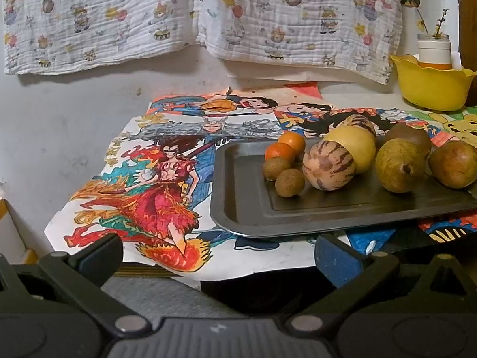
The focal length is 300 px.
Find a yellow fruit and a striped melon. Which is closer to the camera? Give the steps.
Yellow fruit: pixel (354, 139), depth ≈ 29.2 cm
Striped melon: pixel (327, 166), depth ≈ 26.5 cm
Comparison: 26.5 < 29.2
Answer: striped melon
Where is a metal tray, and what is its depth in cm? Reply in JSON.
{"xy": [246, 204], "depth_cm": 27.5}
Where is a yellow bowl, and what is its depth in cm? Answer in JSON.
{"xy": [428, 87], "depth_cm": 48.3}
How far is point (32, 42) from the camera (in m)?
0.58
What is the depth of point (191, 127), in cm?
47.3
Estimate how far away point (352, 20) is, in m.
0.56
